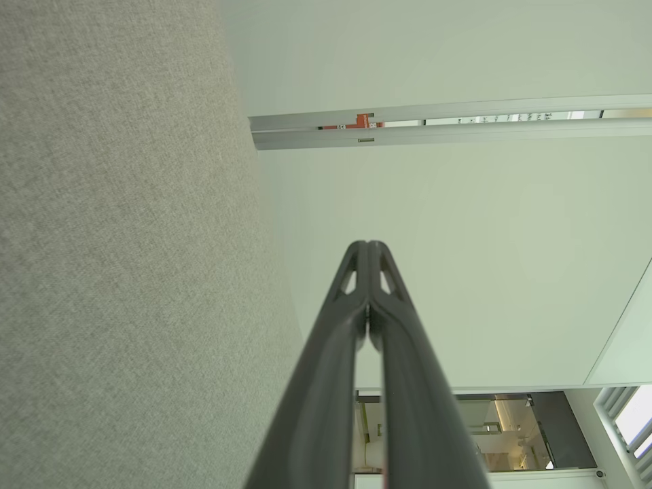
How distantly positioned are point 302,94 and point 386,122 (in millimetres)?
183

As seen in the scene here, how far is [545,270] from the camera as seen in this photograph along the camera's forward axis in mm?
853

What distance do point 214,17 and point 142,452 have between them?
351 mm

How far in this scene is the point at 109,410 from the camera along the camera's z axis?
188 mm

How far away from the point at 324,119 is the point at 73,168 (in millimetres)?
596

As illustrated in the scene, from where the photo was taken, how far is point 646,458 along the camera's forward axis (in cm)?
206.3

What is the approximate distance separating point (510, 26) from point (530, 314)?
790 millimetres

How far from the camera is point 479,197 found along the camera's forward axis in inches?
29.71

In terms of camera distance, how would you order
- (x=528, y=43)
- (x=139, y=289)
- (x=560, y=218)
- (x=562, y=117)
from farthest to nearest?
(x=560, y=218), (x=562, y=117), (x=528, y=43), (x=139, y=289)

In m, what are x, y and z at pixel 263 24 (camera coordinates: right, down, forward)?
(-0.116, -0.413, 0.611)

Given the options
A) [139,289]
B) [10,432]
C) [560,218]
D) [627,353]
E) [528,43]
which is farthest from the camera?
[627,353]

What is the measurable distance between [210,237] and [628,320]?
121.0 centimetres

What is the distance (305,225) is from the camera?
0.87 m

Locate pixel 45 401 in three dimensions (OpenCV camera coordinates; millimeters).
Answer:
(-125, 70, 156)

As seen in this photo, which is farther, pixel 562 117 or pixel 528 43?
pixel 562 117

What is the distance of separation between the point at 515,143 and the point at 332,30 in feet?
1.45

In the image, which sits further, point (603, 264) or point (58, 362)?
point (603, 264)

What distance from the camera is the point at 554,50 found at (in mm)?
549

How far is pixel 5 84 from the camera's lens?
0.14 meters

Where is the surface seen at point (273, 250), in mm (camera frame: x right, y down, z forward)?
(-68, 7, 450)

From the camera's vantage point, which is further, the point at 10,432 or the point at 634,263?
the point at 634,263

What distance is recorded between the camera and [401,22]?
0.57 meters

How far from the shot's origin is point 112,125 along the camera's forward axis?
19.0 centimetres
